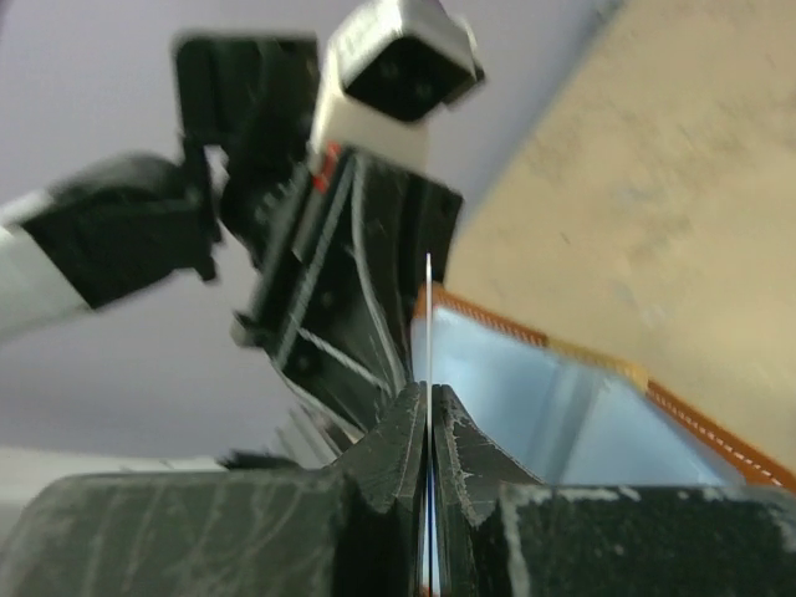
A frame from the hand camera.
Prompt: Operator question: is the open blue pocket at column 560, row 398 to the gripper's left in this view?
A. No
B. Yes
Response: A

